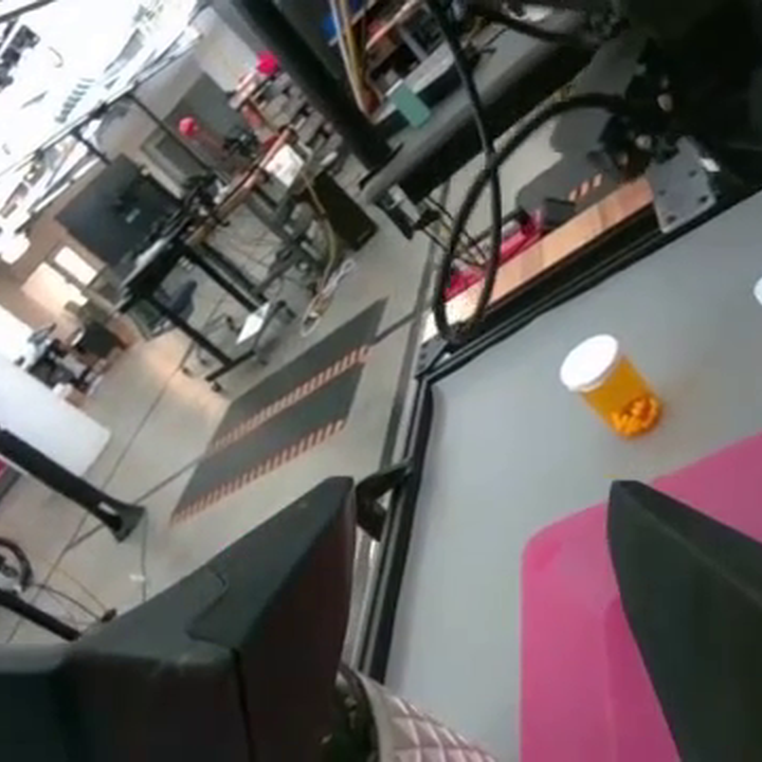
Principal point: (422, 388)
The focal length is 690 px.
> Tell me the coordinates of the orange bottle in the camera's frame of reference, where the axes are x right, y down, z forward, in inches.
[5.0, 0.1, 18.2]
